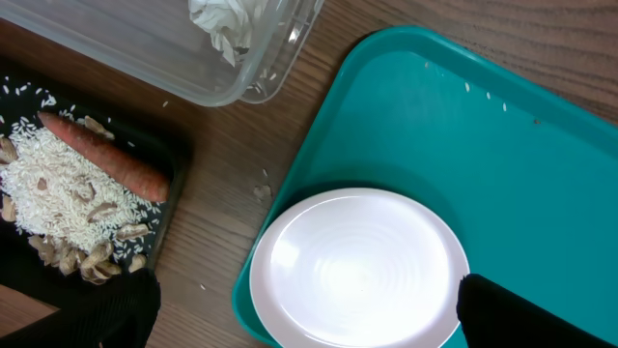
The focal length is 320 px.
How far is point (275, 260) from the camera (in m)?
0.287
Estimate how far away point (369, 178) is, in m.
0.264
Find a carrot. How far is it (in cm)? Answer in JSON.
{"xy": [106, 159], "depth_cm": 25.6}
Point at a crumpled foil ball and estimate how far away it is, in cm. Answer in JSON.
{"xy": [224, 24], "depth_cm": 20.0}
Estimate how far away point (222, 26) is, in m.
0.201
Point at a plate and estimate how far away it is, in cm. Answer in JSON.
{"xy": [357, 266], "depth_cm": 28.6}
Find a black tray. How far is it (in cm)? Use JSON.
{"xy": [176, 184], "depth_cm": 26.3}
